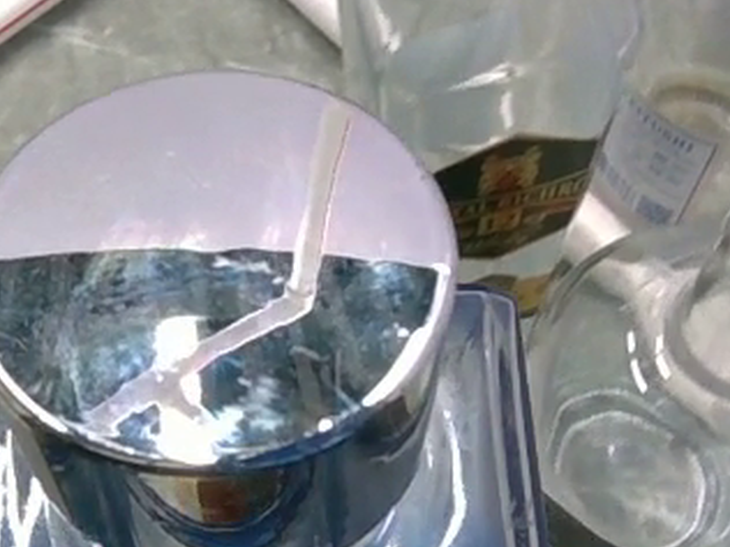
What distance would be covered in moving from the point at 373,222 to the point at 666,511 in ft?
0.636

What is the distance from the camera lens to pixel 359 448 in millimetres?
69

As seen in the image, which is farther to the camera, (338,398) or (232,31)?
(232,31)

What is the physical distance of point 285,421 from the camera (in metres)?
0.066

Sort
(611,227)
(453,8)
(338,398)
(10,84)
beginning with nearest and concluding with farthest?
(338,398)
(453,8)
(611,227)
(10,84)

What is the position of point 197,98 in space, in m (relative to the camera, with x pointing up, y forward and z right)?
(0.014, 0.084, -0.014)

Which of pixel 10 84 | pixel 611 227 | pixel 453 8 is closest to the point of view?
pixel 453 8

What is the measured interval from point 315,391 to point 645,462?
0.198 m

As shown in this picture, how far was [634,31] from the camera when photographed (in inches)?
9.77

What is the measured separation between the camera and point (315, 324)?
0.231 feet

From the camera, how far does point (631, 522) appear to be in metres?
0.251

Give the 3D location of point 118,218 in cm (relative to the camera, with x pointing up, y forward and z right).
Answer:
(0.4, 7.6, -1.9)

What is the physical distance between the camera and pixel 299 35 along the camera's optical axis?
485mm

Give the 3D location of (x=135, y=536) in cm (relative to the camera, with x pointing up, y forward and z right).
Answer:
(-2.0, 7.3, -1.7)

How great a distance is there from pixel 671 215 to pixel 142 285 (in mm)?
347

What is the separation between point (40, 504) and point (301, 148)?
0.042 meters

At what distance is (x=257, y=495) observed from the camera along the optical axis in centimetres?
6.8

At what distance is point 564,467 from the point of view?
264 millimetres

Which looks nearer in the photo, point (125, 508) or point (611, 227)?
point (125, 508)

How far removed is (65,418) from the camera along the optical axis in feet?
0.215

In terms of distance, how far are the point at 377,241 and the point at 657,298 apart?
0.194 meters

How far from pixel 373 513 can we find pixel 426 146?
0.609ft
